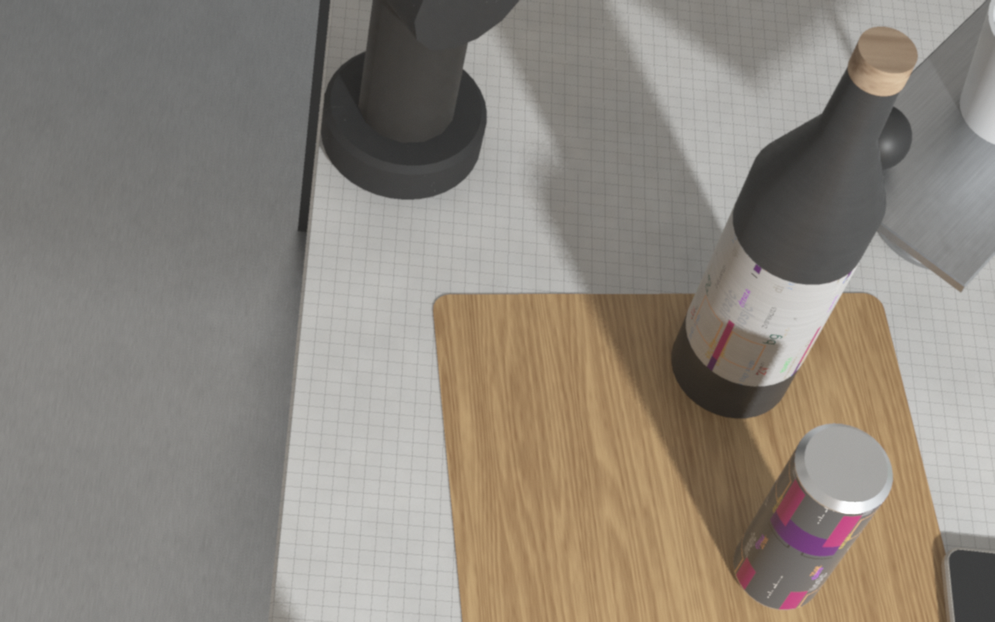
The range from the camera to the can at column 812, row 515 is 37.2 inches.
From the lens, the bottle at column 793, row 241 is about 37.6 inches away.
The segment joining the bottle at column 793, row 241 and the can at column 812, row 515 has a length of 5.7 inches.
